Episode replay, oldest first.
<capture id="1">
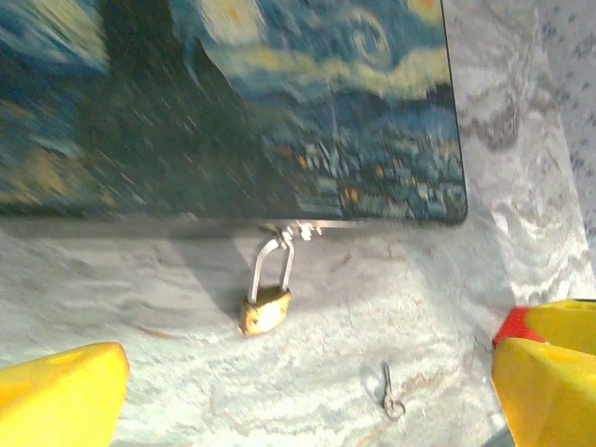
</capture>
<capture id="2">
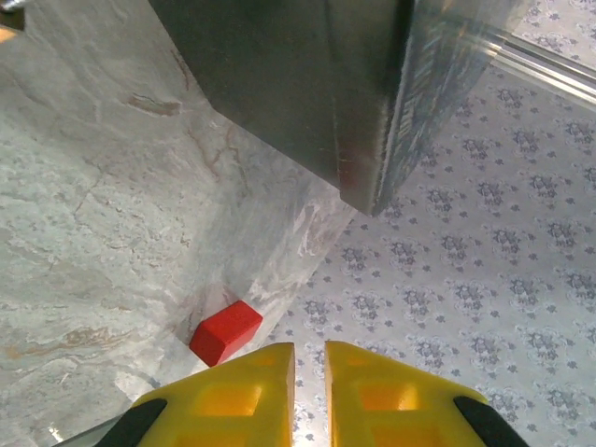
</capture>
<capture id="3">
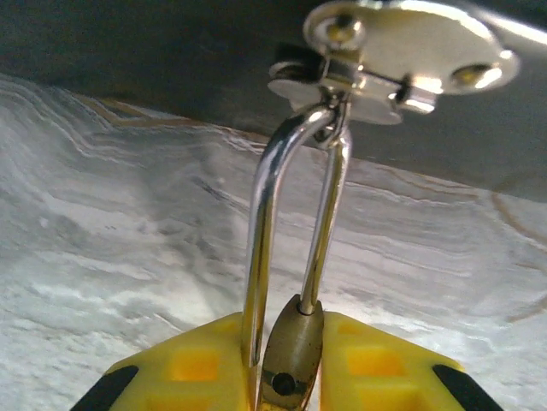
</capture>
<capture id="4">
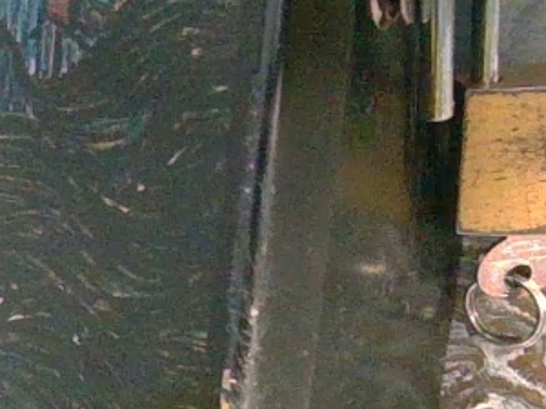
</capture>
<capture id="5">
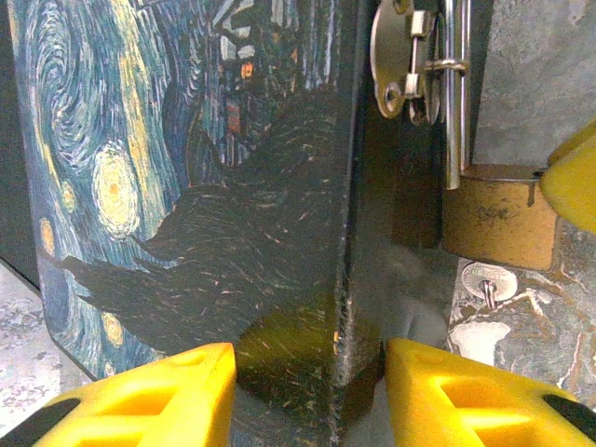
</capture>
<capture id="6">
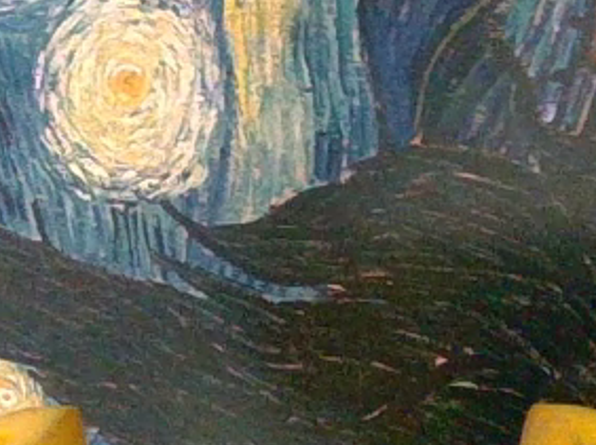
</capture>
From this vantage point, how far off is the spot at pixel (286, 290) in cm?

11.0 cm

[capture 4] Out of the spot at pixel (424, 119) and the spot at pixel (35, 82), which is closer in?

the spot at pixel (35, 82)

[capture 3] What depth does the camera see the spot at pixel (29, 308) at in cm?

9.8 cm

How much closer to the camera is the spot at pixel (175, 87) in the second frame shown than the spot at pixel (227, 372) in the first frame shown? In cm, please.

8.1 cm

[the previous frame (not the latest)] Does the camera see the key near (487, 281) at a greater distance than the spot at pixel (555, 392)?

yes

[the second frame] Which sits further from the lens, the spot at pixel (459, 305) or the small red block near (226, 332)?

the spot at pixel (459, 305)

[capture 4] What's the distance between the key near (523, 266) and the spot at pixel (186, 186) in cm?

8.7 cm

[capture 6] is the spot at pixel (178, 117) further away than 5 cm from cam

yes

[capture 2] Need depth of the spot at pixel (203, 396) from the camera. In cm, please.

6.6 cm

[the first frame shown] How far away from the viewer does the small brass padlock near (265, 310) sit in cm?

21.2 cm

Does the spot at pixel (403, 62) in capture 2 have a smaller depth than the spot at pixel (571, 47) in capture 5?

yes

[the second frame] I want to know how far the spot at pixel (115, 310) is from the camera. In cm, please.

19.0 cm

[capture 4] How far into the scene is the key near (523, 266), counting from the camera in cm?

14.2 cm

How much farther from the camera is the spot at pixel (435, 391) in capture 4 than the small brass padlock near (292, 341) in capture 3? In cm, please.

7.0 cm

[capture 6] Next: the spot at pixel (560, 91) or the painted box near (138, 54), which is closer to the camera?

the spot at pixel (560, 91)

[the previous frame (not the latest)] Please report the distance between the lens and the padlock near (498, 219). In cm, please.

9.6 cm

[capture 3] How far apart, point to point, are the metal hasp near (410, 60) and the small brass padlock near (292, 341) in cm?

6.0 cm

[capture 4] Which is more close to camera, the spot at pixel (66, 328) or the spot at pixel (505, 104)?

the spot at pixel (66, 328)

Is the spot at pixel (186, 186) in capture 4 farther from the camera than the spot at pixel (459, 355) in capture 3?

no

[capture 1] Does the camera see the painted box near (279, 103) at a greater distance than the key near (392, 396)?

no

